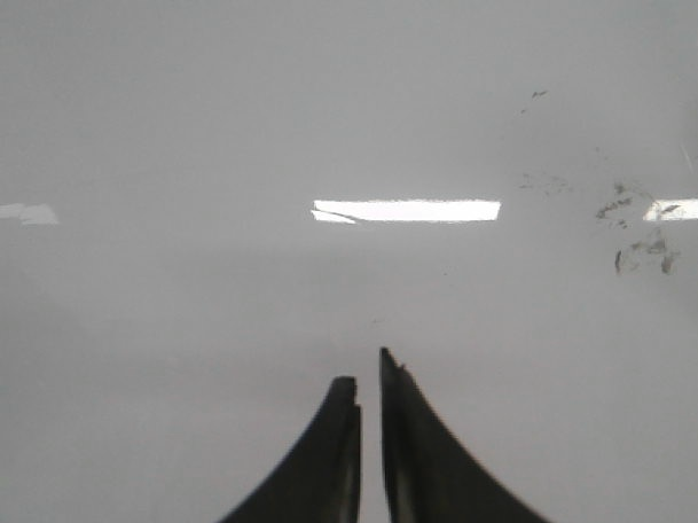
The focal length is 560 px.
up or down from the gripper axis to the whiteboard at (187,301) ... down
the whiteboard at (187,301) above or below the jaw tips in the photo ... above
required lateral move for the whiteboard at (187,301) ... left
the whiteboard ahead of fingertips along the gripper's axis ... 23.8 cm
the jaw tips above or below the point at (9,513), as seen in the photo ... above
